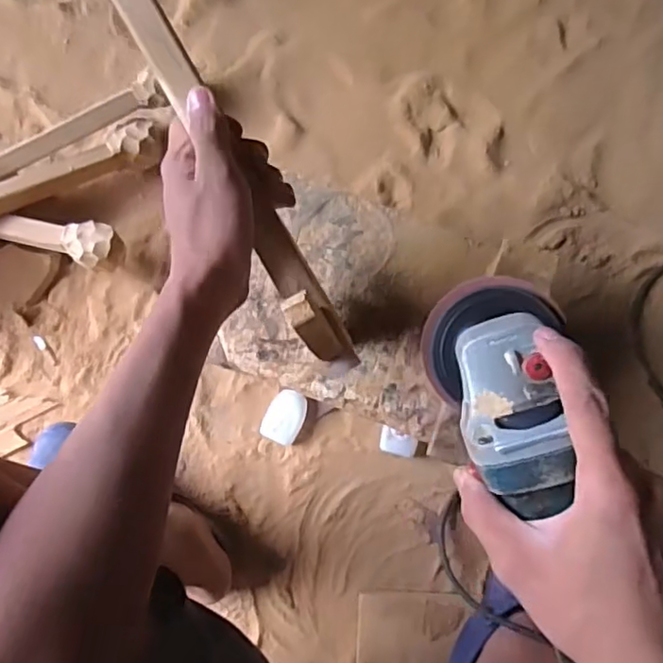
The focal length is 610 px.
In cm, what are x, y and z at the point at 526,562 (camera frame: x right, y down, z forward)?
(9.8, 11.6, 30.8)

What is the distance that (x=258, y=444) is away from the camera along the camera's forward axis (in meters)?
0.743

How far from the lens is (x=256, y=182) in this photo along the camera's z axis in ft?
1.352

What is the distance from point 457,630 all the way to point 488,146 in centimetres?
60.0

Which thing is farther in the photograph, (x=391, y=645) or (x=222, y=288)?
(x=391, y=645)

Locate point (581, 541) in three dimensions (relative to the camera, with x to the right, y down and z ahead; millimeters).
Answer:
(118, 99, 291)

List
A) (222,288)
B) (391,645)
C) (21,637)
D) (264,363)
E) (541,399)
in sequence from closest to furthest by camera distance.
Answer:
1. (21,637)
2. (541,399)
3. (222,288)
4. (264,363)
5. (391,645)

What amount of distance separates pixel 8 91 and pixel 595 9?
0.794 metres

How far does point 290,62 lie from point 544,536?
2.364 ft

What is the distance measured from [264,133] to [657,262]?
0.540 m

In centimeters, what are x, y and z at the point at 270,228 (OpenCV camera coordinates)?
(-4.1, -7.0, 41.4)

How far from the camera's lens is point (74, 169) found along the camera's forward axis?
2.377 feet

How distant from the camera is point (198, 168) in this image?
384 mm

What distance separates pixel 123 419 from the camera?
33.8 cm

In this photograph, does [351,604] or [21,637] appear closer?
[21,637]

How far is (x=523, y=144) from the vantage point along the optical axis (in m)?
0.816

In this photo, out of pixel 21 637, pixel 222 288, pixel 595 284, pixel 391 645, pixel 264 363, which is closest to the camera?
pixel 21 637

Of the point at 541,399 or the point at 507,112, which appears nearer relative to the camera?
the point at 541,399

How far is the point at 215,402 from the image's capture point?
0.753m

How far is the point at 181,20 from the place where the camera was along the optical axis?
2.699 feet

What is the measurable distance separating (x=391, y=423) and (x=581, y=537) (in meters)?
0.319

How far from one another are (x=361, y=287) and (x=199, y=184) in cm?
27.0

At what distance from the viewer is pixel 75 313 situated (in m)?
0.764
